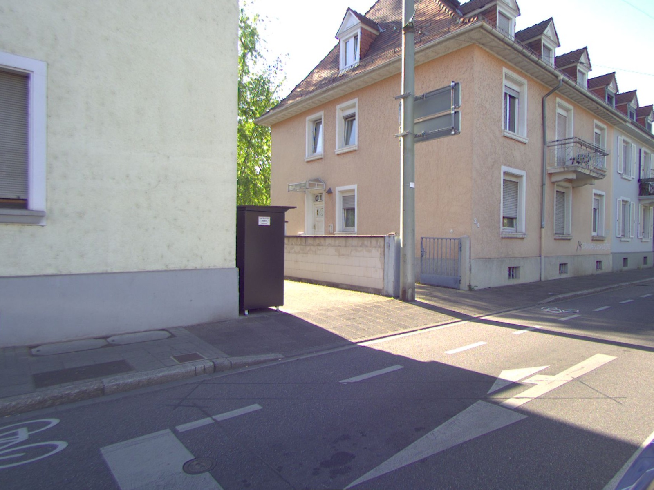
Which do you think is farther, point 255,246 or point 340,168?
point 340,168

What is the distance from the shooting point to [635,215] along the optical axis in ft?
71.9

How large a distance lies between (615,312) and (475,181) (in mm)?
5013

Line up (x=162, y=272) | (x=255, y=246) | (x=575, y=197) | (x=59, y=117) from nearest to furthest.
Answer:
(x=59, y=117), (x=162, y=272), (x=255, y=246), (x=575, y=197)

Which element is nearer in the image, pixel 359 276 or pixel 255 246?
pixel 255 246

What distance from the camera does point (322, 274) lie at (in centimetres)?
1213

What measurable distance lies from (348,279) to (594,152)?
12791mm

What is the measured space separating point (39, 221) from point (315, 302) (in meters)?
5.12

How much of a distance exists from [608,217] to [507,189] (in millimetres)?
9453

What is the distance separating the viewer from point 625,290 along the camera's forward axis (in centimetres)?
1271

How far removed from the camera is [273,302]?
7.82 metres

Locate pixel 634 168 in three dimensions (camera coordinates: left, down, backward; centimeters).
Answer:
(-1696, -403, -2184)

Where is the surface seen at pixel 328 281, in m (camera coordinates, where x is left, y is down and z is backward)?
(-0.03, 1.03, -11.90)

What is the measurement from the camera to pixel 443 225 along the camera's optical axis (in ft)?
42.1

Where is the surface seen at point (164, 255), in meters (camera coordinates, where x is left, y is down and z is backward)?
(2.57, 0.17, -6.51)

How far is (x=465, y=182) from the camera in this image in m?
12.2

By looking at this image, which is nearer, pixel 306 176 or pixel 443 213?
pixel 443 213

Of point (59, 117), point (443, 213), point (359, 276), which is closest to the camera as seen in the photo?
point (59, 117)

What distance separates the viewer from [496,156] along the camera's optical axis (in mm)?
12773

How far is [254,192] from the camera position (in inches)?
1113

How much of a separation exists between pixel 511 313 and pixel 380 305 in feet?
9.28

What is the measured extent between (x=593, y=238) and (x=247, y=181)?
20360 mm

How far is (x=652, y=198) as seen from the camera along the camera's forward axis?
22871mm
